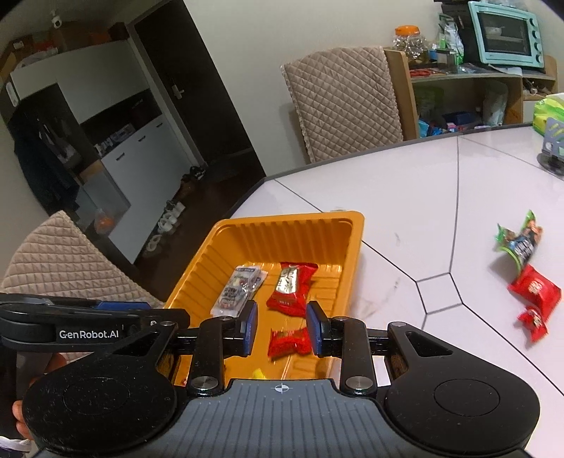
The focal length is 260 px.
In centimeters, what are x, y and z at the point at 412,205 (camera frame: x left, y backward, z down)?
(-20.0, -36.8, -5.9)

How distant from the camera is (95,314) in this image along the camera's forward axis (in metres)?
0.109

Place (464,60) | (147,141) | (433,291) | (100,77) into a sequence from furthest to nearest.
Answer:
(147,141) > (100,77) > (464,60) > (433,291)

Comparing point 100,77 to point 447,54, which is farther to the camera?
point 100,77

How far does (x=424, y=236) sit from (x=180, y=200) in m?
2.559

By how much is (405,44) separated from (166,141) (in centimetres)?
252.8

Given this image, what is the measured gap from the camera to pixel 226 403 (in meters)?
0.050

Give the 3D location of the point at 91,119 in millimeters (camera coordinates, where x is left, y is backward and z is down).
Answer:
(1614, -1611, -1048)

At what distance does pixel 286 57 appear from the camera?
1025mm

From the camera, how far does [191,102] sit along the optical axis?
8.478 feet

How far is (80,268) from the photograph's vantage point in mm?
662

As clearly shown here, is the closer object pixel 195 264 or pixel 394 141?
pixel 195 264

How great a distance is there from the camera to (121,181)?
6.213 ft

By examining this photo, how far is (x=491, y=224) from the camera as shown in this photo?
28.2cm

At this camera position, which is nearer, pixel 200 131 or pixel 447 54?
pixel 447 54

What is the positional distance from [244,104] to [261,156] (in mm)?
326

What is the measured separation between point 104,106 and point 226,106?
1.314m

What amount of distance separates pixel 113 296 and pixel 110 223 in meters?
1.357

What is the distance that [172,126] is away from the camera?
2.656m

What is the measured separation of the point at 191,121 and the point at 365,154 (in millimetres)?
2852

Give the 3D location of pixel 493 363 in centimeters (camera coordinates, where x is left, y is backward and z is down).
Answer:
(-20.6, -17.4, 11.7)

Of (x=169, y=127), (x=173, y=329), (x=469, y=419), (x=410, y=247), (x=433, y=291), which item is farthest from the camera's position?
(x=169, y=127)

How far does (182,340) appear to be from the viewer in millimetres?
84
